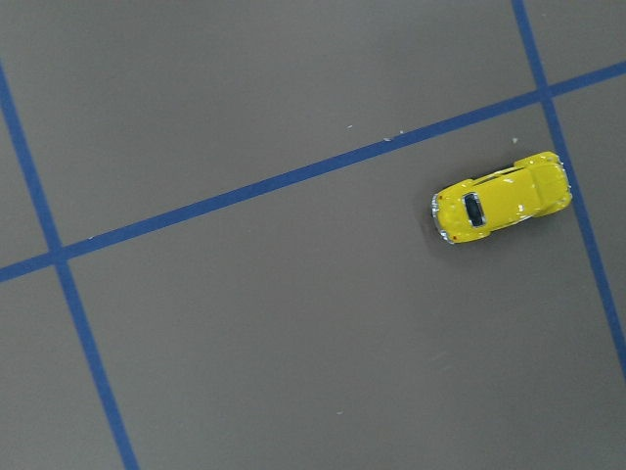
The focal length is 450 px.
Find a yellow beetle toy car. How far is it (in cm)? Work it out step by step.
Pixel: (472, 208)
Opposite edges: (435, 222), (566, 175)
Size in pixels = √((566 - 435)² + (222 - 175)²) = 139 px
True size ≈ 10.6 cm
Distance = focal length · true size / size in pixels = 450 · 10.6 / 139 = 34.3 cm
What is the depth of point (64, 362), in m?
0.344
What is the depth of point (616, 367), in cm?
38.8
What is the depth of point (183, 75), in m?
0.347
